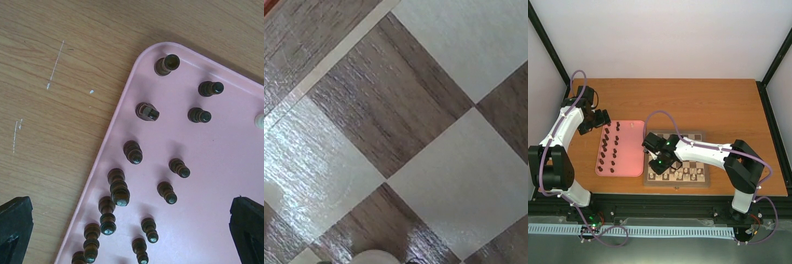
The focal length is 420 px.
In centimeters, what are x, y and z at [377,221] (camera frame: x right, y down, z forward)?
(-0.5, 2.4, 11.4)

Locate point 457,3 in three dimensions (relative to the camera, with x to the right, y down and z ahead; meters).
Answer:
(0.014, -0.030, 0.100)

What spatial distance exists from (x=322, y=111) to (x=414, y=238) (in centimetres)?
4.2

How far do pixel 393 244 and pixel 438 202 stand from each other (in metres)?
0.02

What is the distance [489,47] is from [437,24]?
0.54 inches

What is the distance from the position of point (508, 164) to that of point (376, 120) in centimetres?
3.5

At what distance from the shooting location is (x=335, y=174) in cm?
11.2

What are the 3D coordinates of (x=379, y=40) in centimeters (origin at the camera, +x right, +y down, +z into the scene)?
(-0.4, -2.2, 10.3)

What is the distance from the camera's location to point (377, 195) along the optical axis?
11.2cm

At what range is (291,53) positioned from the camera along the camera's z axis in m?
0.10

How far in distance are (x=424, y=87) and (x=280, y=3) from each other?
4.2 centimetres

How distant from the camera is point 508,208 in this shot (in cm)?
11.1

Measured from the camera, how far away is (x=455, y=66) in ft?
0.34

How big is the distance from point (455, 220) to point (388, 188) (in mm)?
20

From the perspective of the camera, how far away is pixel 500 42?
10.2 cm

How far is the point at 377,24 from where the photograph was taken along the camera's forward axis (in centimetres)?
10.3

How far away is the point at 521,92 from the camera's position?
0.10 metres

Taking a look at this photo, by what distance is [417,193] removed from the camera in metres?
0.11
